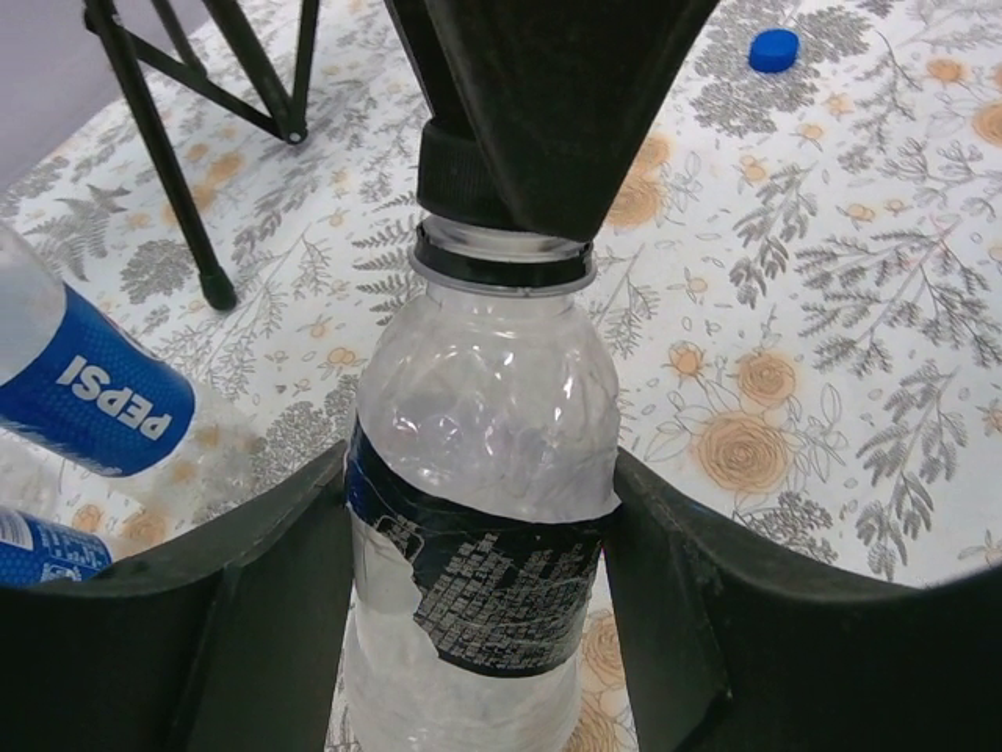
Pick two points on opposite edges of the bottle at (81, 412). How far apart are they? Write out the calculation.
Actual size ≈ 5.1 cm
Endpoints: (52, 450), (137, 343)
Size in pixels = √((137 - 52)² + (450 - 343)²) = 137 px
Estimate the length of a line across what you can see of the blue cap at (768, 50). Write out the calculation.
Actual size ≈ 2.9 cm
Endpoints: (750, 50), (797, 50)
Size in pixels = 797 - 750 = 47 px
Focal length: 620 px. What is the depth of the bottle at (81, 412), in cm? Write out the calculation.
Depth = focal length · actual size / size in pixels = 620 · 5.1 / 137 = 23.1 cm
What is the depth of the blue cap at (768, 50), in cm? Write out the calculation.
Depth = focal length · actual size / size in pixels = 620 · 2.9 / 47 = 38.3 cm
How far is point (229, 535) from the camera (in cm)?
8.9
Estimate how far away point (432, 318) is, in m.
0.104
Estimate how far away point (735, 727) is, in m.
0.071
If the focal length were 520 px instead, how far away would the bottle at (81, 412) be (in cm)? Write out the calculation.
Depth = focal length · actual size / size in pixels = 520 · 5.1 / 137 = 19.4 cm
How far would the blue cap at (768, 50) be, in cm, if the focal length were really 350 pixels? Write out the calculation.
Depth = focal length · actual size / size in pixels = 350 · 2.9 / 47 = 21.6 cm
